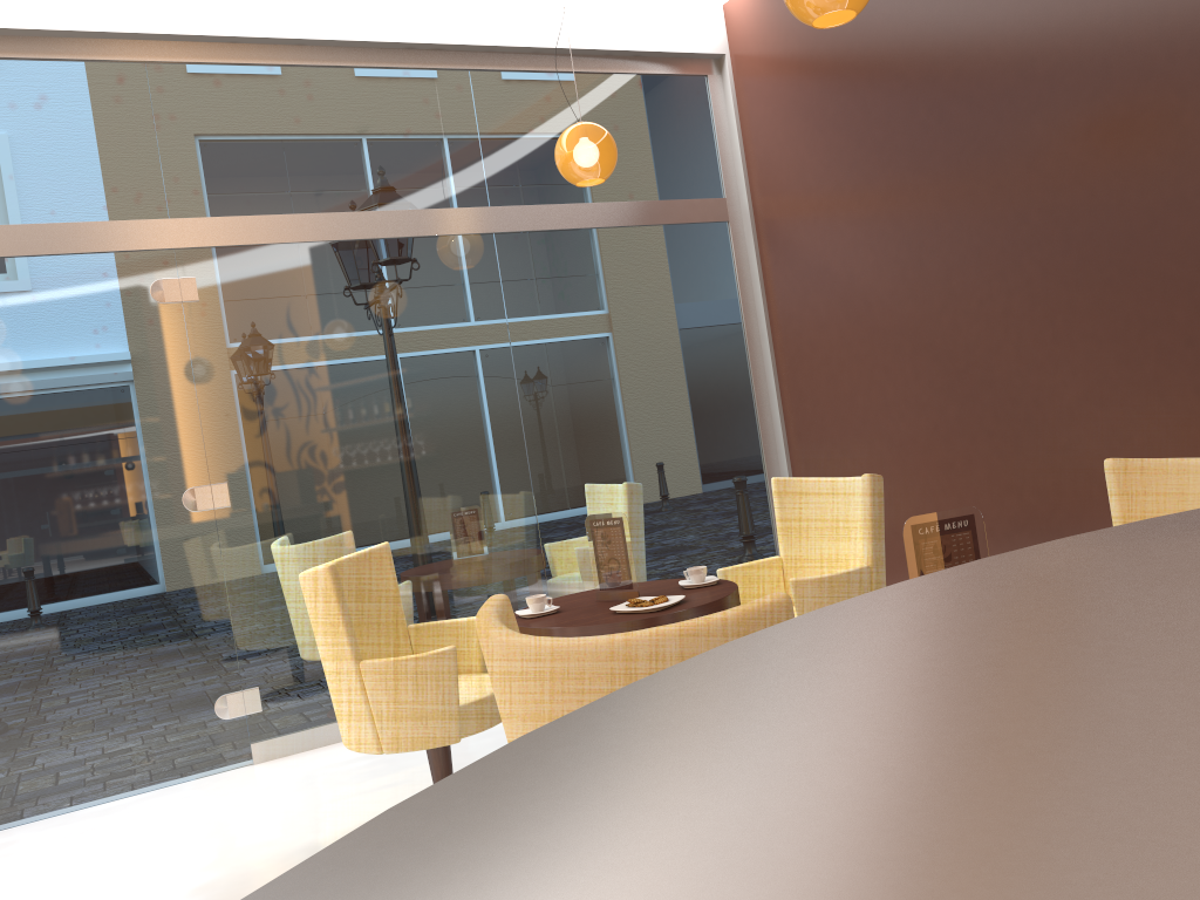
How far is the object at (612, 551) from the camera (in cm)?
397.4
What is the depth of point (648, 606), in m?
3.697
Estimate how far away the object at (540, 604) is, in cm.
391.8
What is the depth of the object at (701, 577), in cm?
403.7
